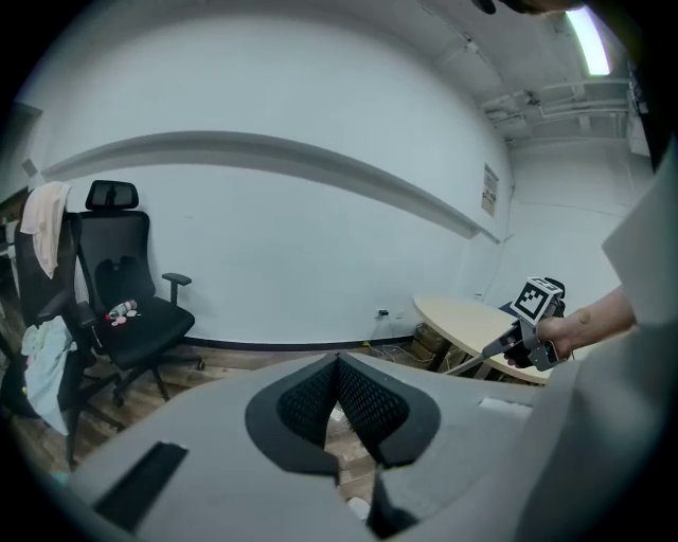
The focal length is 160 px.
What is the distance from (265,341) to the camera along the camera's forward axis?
1172 millimetres

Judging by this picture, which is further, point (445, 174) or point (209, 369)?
point (445, 174)

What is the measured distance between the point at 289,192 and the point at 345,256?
586 mm

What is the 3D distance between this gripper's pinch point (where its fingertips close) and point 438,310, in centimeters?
81.3

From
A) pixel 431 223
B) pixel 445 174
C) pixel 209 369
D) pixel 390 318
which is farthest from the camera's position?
pixel 390 318

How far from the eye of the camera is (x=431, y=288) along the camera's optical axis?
5.178 feet

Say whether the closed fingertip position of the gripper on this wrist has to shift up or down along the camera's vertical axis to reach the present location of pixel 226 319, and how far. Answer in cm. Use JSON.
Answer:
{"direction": "down", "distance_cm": 28.8}

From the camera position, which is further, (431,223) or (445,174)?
(431,223)

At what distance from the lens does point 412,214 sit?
48.52 inches

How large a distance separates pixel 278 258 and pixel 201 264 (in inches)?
20.70

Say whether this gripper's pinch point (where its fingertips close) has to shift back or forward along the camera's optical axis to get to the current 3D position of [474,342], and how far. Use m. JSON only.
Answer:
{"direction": "forward", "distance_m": 0.351}

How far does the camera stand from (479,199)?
4.272 feet

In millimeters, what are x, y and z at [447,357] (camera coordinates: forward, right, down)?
(1360, 1146, 878)

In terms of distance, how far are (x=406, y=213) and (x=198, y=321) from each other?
6.064 feet

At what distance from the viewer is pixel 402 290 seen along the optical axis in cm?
144.2

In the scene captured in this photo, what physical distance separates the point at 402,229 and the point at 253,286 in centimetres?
121.8

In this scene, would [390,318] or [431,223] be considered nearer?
[431,223]

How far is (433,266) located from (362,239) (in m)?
0.877

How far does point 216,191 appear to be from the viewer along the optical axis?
77.9 cm

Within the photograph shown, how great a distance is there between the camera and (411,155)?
3.095ft

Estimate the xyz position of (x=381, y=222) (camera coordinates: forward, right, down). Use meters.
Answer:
(1.171, 0.340, -0.389)

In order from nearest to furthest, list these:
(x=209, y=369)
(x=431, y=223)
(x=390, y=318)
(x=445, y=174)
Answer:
1. (x=209, y=369)
2. (x=445, y=174)
3. (x=431, y=223)
4. (x=390, y=318)

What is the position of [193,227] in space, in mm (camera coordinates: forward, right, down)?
(789, -915, -295)

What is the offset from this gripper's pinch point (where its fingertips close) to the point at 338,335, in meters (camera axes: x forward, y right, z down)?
(1.260, -0.001, 0.498)

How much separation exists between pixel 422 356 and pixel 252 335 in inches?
63.76

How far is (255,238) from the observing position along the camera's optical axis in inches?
37.03

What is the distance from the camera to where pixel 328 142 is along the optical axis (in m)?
0.773
